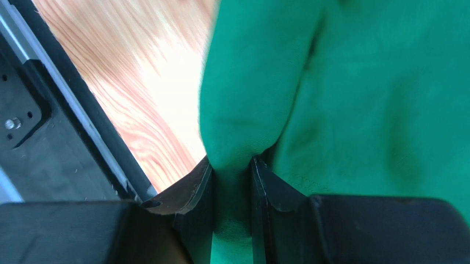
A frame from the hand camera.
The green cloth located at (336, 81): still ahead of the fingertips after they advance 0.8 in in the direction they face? Yes
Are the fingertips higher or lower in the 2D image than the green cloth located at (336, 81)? Lower
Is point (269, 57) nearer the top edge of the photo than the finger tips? Yes
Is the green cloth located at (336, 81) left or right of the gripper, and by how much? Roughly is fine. 7 cm right
